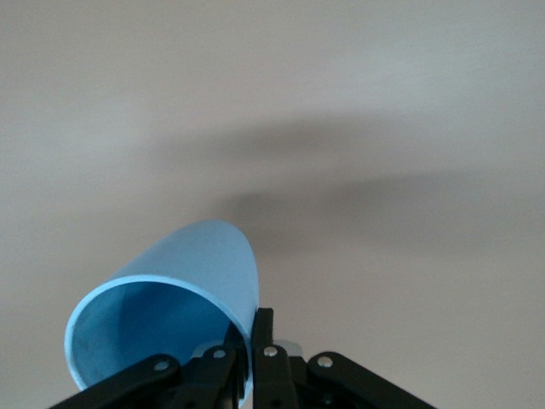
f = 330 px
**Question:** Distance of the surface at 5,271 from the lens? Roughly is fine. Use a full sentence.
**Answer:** The depth of the surface at 5,271 is 445 millimetres.

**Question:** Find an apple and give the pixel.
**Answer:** The camera can't see the apple from here.

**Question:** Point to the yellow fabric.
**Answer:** This photo doesn't show any yellow fabric.

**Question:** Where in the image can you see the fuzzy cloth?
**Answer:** I don't see the fuzzy cloth anywhere in the frame.

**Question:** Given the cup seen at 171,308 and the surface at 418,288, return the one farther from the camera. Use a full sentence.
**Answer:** From the camera's viewpoint, the farther of the cup seen at 171,308 and the surface at 418,288 is the surface at 418,288.

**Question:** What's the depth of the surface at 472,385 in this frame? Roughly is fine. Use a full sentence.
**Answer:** The camera depth at the surface at 472,385 is 337 millimetres.

